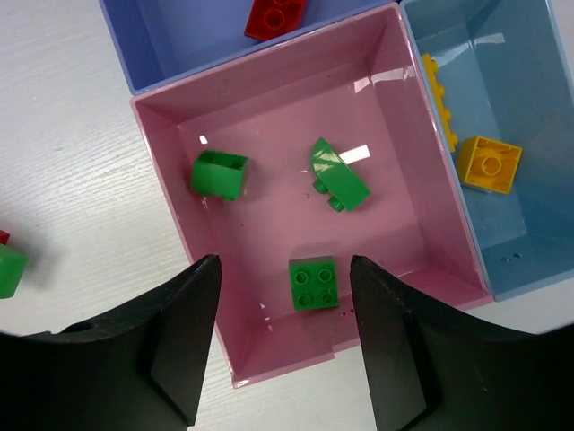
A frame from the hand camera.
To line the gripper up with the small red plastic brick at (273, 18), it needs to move 0.008 meters to the left.
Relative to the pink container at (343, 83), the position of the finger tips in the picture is lower.
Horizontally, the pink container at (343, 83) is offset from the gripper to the right.
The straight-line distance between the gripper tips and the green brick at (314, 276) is 0.094 meters.
